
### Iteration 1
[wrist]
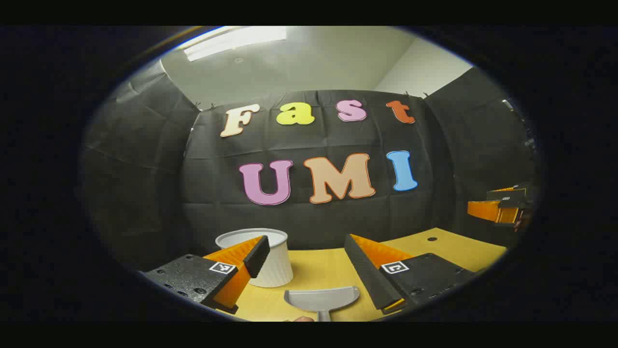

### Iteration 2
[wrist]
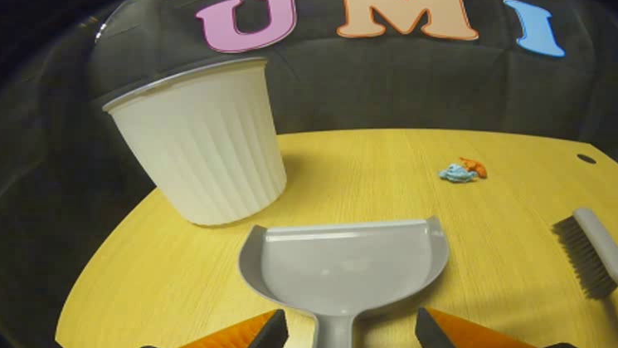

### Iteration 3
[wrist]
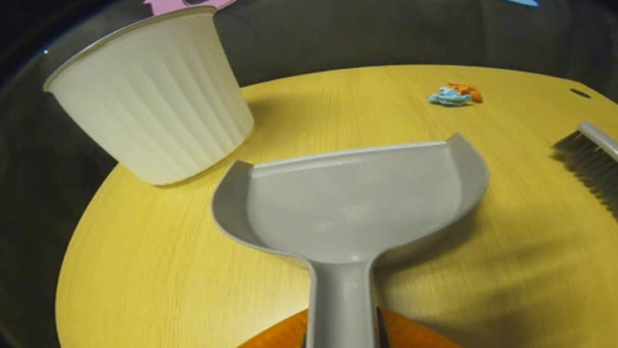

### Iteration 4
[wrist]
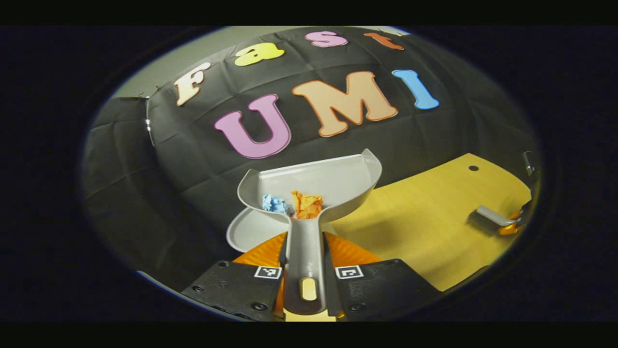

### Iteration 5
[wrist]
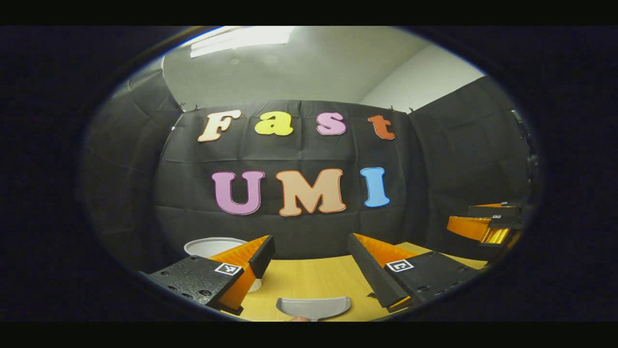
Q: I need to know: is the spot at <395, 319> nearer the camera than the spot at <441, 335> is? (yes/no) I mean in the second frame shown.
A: No.
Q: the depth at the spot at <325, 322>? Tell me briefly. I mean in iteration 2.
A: From the lens, the spot at <325, 322> is about 16cm away.
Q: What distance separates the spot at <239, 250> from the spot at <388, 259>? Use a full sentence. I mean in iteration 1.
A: The Euclidean distance from the spot at <239, 250> to the spot at <388, 259> measures 12cm.
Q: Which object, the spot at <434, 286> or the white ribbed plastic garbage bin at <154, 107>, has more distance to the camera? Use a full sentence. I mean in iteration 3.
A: Of the spot at <434, 286> and the white ribbed plastic garbage bin at <154, 107>, the more remote from the camera is the white ribbed plastic garbage bin at <154, 107>.
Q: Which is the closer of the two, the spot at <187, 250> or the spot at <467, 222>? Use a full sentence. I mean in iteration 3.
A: Of the spot at <187, 250> and the spot at <467, 222>, the camera is closer to the spot at <467, 222>.
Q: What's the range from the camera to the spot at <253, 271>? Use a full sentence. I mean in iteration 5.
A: The estimated depth of the spot at <253, 271> from the camera is 9cm.
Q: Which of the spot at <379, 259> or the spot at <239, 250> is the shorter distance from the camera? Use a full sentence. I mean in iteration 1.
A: Between the spot at <379, 259> and the spot at <239, 250>, the one closer to the camera is the spot at <379, 259>.
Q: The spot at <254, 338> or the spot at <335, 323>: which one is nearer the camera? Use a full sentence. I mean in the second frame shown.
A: Between the spot at <254, 338> and the spot at <335, 323>, the one more in the foreground is the spot at <254, 338>.
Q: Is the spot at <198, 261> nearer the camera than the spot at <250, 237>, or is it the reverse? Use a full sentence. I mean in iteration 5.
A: Of the spot at <250, 237> and the spot at <198, 261>, the one nearer the lens is the spot at <198, 261>.
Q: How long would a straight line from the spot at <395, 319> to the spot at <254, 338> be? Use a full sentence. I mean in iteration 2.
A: Taking depth into account, the spot at <395, 319> and the spot at <254, 338> are 13cm apart.
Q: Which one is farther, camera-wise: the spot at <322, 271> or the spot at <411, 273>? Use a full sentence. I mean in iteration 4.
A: Of the spot at <322, 271> and the spot at <411, 273>, the one sitting further away is the spot at <322, 271>.
